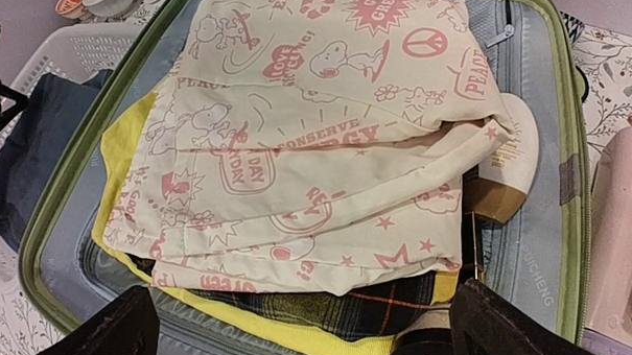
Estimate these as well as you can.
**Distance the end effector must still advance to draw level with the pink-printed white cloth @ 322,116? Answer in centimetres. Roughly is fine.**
14 centimetres

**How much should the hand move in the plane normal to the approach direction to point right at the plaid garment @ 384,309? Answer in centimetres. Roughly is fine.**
4 centimetres right, 8 centimetres down

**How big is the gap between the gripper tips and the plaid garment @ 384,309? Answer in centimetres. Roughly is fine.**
10 centimetres

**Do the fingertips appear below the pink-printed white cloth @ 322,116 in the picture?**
yes

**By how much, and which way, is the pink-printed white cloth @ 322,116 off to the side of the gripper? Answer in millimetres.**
13 millimetres right

